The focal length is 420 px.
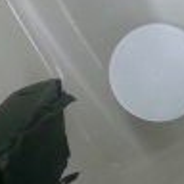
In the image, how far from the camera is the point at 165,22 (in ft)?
0.71

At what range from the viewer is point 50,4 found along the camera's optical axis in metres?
0.23

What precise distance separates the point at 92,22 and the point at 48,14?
0.94 inches

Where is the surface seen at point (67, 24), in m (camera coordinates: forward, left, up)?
(0.228, 0.012, 0.036)

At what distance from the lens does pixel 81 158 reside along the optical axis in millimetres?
239

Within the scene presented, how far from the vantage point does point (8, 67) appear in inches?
8.23

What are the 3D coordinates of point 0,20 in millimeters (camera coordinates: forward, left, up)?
(223, 45, 37)

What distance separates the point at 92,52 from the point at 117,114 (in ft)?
0.12

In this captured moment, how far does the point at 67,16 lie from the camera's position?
0.745 ft

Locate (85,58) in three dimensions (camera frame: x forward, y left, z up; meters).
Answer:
(0.229, 0.003, 0.018)

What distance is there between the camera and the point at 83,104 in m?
0.23

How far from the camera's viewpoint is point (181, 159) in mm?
209

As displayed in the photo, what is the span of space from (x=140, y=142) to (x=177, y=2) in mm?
79

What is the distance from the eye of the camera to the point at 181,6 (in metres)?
0.21

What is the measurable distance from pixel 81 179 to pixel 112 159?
2.1 cm

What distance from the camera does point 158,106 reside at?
17.0cm

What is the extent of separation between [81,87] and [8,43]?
4.4 centimetres
